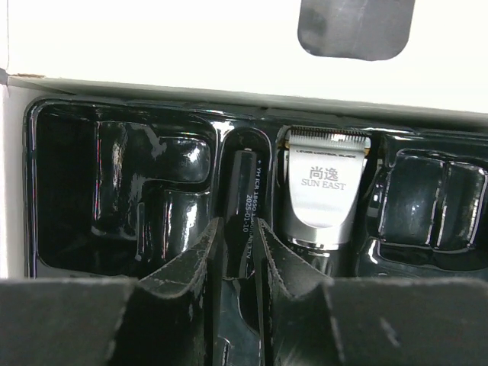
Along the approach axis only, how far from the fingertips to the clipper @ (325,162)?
2.6 centimeters
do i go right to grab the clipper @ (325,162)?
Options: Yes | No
Yes
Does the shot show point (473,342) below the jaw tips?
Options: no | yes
yes
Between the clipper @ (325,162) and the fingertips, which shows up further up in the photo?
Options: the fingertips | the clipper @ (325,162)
the clipper @ (325,162)
